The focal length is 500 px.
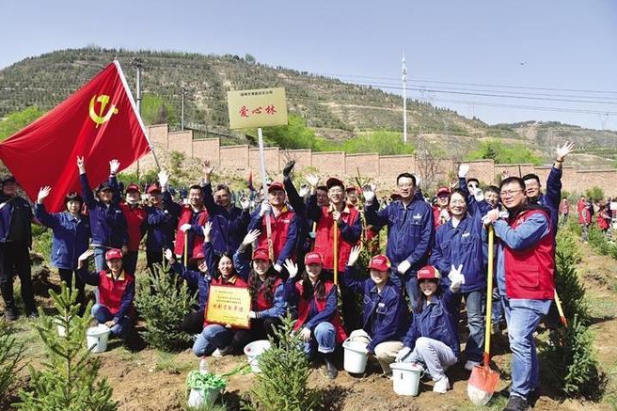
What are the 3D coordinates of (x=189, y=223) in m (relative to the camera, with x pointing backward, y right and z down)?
(-7.44, -1.77, 0.27)

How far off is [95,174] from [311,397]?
5271 mm

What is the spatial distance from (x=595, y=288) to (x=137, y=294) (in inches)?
338

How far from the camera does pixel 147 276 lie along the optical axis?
271 inches

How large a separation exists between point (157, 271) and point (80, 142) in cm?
248

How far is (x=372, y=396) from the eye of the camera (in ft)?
16.3

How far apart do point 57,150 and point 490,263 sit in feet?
21.3

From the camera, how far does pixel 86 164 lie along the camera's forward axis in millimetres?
7824

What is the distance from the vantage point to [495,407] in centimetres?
461

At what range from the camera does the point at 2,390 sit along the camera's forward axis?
4.92 meters

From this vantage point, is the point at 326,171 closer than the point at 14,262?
No

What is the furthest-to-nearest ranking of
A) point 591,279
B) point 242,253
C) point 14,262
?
point 591,279
point 14,262
point 242,253

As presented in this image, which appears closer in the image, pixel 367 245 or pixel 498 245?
pixel 498 245

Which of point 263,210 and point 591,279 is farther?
point 591,279

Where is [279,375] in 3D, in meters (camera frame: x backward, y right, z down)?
(-4.41, -0.25, 1.50)

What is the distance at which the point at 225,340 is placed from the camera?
6107 millimetres

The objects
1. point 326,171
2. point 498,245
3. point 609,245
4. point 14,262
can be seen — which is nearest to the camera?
point 498,245

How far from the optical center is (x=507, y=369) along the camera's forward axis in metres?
5.56

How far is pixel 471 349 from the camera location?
5.46 metres

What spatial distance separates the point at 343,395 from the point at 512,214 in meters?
2.39

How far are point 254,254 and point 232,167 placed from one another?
42.0 meters

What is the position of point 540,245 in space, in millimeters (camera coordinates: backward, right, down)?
(-4313, 1981, 345)

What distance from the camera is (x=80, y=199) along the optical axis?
24.3 ft
